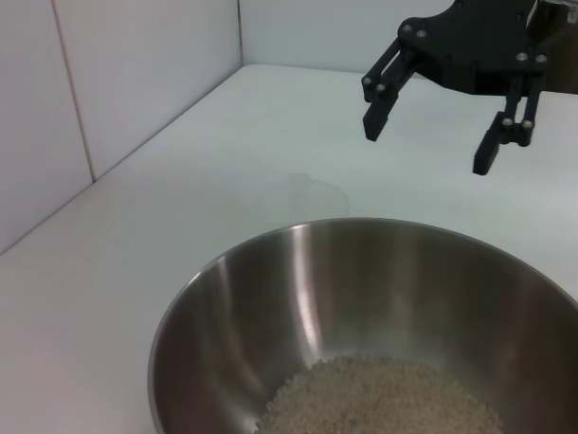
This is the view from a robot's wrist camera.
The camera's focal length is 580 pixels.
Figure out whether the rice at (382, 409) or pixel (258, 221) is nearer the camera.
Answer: rice at (382, 409)
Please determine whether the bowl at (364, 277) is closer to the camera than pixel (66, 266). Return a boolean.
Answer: true
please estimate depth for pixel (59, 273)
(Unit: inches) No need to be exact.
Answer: 19
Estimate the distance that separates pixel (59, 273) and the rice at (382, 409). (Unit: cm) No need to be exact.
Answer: 29
